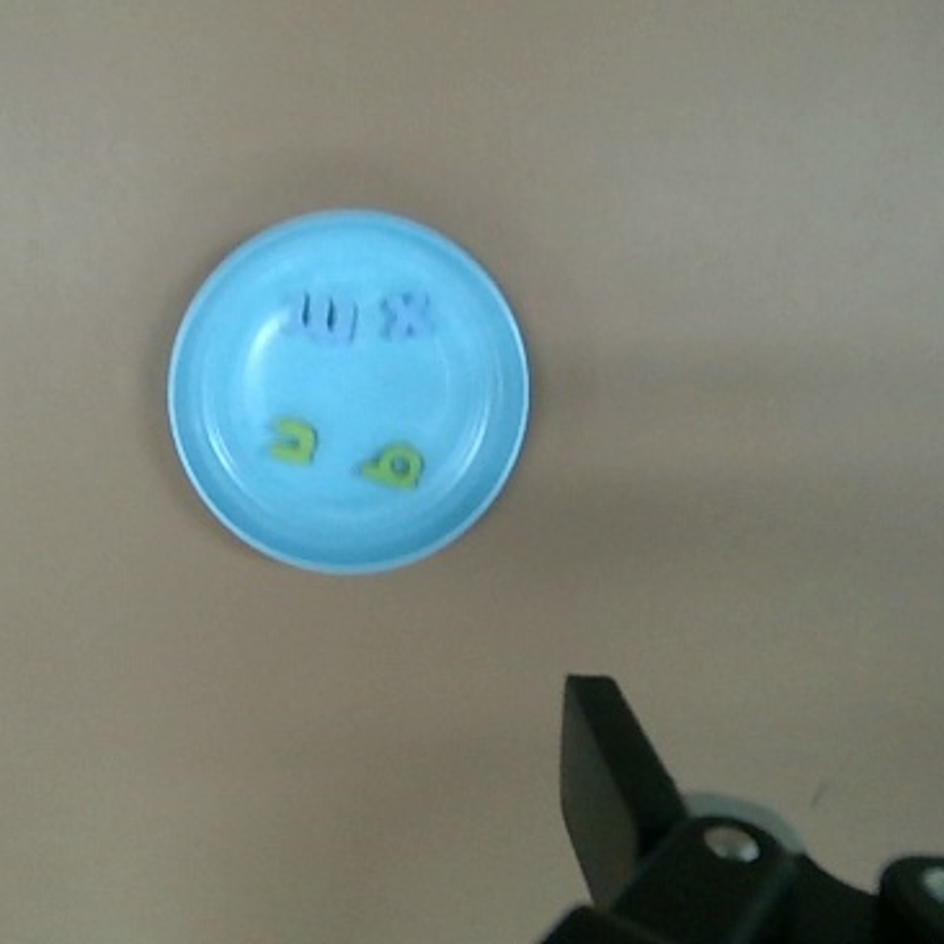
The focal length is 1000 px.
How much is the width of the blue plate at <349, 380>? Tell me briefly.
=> The width across the blue plate at <349, 380> works out to 19.9 cm.
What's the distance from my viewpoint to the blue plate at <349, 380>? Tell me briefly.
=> In camera coordinates, the blue plate at <349, 380> has a depth of 57.2 cm.
